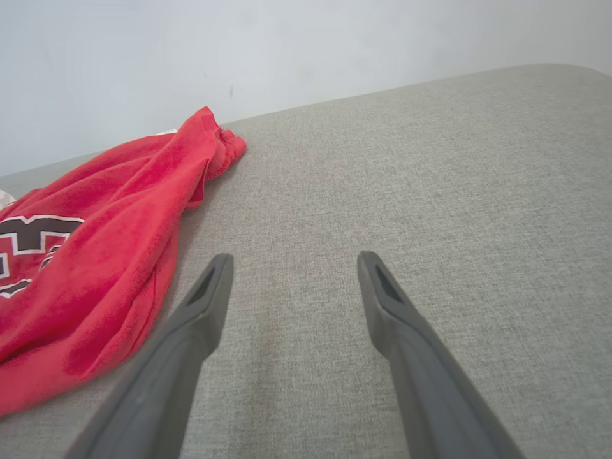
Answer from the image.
**Question:** Estimate the true distance between the surface at <572, 36> and the surface at <240, 231>. Give it in cm. Leave out the unit.
**Answer:** 61.9

**Question:** How far is the surface at <391, 343> from where the picture was taken? Give it in cm. Leave out the unit.
**Answer:** 7.7

**Question:** Range to the surface at <366, 162>? Give it in cm. Leave out the unit.
**Answer:** 23.6

**Question:** Work out how far the surface at <572, 36> is from the camera's viewpoint. Give it in cm. Leave out the unit.
**Answer:** 48.7

**Question:** Give me the range from the camera to the surface at <12, 240>. Give it in cm. Leave out the unit.
**Answer:** 20.9

**Question:** What's the depth to the surface at <102, 50>? Give it in cm. Leave out the unit.
**Answer:** 50.0

